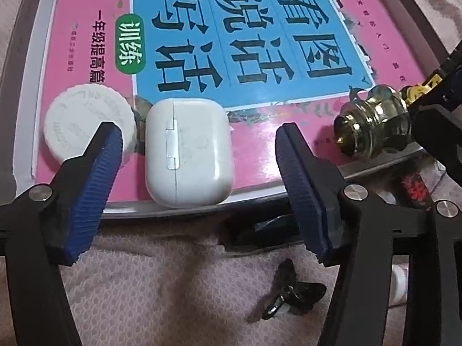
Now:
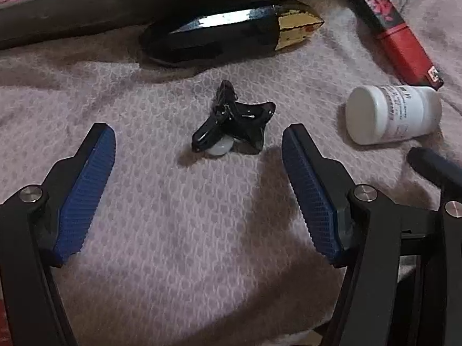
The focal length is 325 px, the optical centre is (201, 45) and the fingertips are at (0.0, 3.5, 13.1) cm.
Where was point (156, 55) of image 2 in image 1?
[242, 245]
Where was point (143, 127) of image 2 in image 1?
[221, 292]
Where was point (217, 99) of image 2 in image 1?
[279, 274]
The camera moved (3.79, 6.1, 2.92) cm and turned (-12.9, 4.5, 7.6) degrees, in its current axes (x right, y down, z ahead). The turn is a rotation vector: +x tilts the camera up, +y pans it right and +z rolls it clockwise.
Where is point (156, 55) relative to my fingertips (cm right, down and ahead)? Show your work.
Same point in image 1: (242, 245)
Lens distortion: too large to triangulate
Depth ~ 13.7 cm
Right of the camera = (x - centre x) * depth / focal length = (156 - 201) * 13.7 / 325 = -1.9 cm
Down from the camera = (y - centre y) * depth / focal length = (55 - 45) * 13.7 / 325 = 0.4 cm
Offset = (right, down, depth) - fingertips = (-1.9, 0.4, 13.7) - (0.0, 3.5, 13.1) = (-1.9, -3.1, 0.6) cm
Between the fingers? no
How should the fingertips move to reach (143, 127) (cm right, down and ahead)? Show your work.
Same point in image 1: (221, 292)
Lens distortion: too large to triangulate
Depth ~ 12.7 cm
Right of the camera ~ -2.4 cm
Down from the camera ~ 3.3 cm
Offset = (right, down, depth) - fingertips = (-2.4, 3.3, 12.7) - (0.0, 3.5, 13.1) = (-2.4, -0.2, -0.4) cm
Between the fingers? maybe
